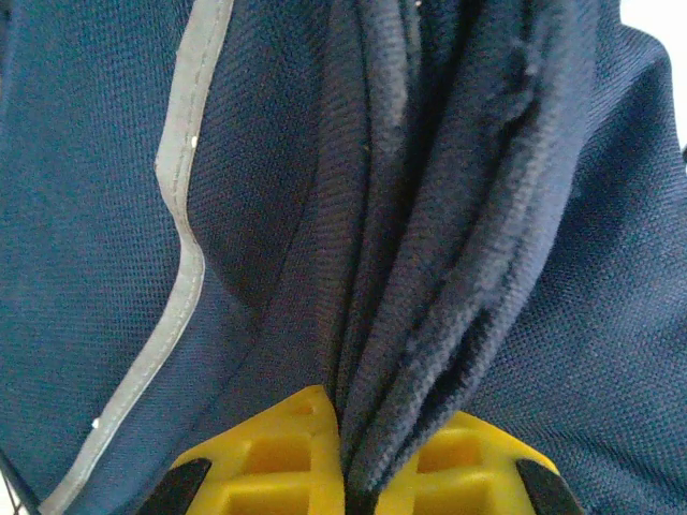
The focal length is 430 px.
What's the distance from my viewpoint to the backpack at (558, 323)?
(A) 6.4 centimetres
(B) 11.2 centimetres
B
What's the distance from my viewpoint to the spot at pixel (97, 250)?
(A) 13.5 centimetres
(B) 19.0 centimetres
A
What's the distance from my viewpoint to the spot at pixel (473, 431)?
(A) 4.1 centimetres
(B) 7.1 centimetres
B
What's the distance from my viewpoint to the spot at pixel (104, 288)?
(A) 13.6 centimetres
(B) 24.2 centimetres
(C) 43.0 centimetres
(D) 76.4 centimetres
A
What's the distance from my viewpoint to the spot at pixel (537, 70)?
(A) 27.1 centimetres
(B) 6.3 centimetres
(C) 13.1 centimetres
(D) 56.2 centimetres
B
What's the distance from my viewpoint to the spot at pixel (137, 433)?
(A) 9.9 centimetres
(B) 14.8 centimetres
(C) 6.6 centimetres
B
